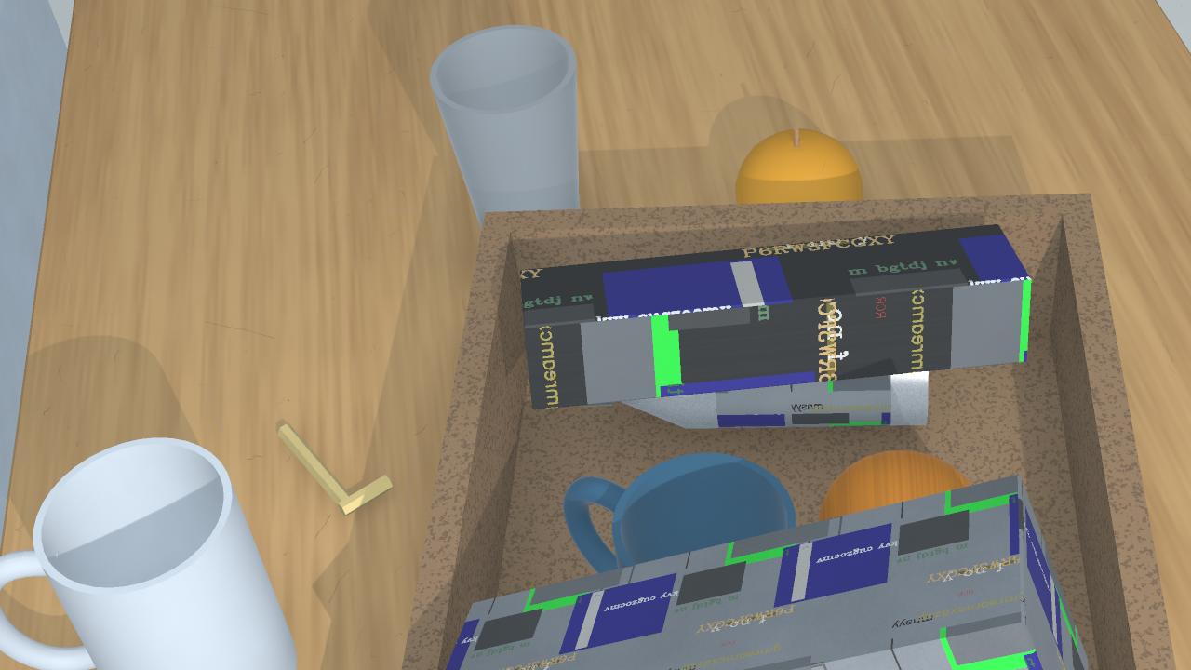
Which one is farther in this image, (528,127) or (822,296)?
(528,127)

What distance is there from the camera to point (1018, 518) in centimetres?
52.0

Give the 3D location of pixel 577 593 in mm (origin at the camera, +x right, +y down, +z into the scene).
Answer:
(-6, 85, 584)

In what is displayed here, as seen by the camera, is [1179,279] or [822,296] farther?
[1179,279]

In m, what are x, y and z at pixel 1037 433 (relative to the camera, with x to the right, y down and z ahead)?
(0.187, 0.042, 0.750)

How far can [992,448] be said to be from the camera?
74.7 cm

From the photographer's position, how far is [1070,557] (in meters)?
0.703

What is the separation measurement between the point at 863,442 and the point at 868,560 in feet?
0.750

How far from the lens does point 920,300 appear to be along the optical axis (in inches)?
26.81

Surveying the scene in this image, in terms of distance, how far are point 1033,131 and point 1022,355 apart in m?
0.233

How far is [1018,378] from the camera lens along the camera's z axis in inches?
30.45

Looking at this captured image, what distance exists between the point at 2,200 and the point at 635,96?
70.6 centimetres

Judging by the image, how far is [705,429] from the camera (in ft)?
2.534

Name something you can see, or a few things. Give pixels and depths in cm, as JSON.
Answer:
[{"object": "hex key", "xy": [328, 478], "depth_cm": 77.2}, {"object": "box", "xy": [774, 315], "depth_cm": 68.0}]

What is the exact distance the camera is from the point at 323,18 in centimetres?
103.6

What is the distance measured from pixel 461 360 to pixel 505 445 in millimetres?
50

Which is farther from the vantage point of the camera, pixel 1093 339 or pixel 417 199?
pixel 417 199

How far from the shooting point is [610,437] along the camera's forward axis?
775 millimetres
